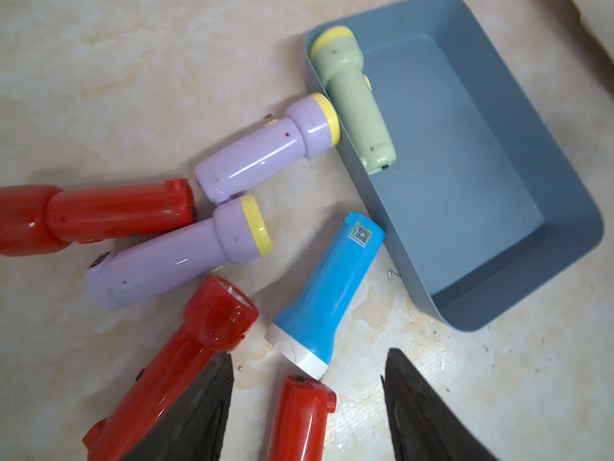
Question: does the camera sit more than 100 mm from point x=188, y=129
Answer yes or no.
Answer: yes

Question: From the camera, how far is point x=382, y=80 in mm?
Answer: 264 mm

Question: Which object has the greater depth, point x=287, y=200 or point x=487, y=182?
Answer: point x=487, y=182

